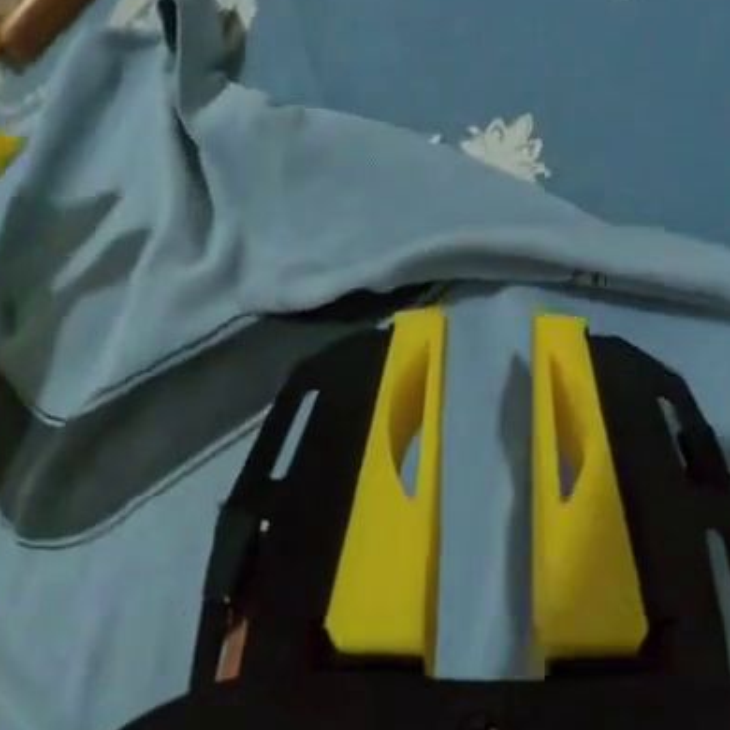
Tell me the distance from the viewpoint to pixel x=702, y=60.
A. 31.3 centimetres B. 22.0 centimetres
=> B
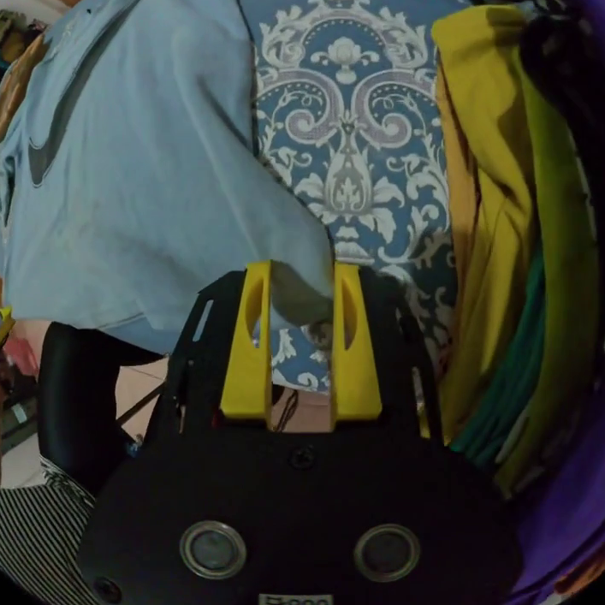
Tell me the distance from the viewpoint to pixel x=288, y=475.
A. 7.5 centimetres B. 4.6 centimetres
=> B
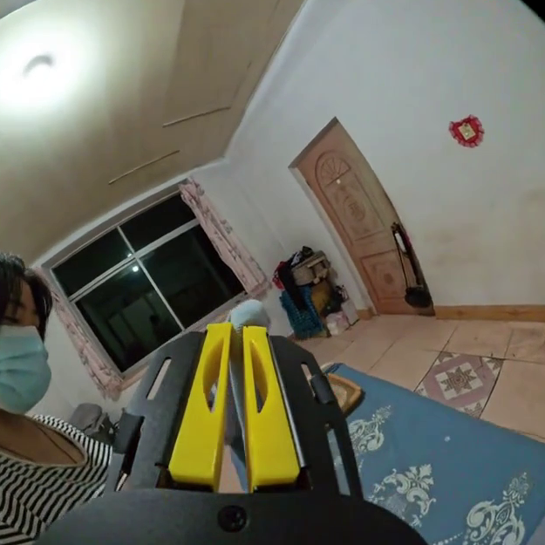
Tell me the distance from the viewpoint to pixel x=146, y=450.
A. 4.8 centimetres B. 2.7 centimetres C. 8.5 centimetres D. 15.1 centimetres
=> A
